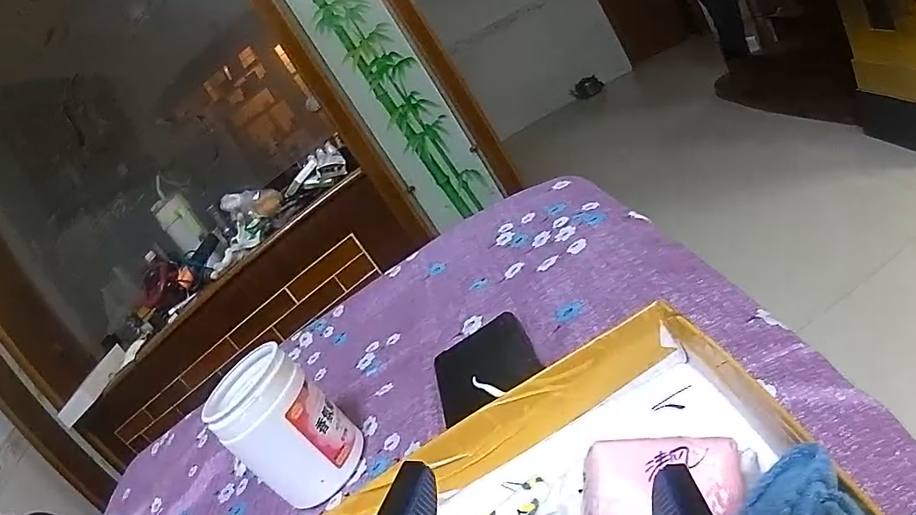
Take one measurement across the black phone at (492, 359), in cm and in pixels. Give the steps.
True span ≈ 8.1 cm
Edge pixels: (439, 393), (528, 337)
Span in the image = √((528 - 439)² + (393 - 337)²) = 105 px
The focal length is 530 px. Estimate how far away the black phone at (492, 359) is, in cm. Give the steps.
Depth = focal length · true span / span in the image = 530 · 8.1 / 105 = 40.9 cm
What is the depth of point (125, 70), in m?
0.93
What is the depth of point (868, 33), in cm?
140.3
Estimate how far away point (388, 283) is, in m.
0.63
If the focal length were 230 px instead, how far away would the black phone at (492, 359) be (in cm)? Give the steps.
Depth = focal length · true span / span in the image = 230 · 8.1 / 105 = 17.7 cm
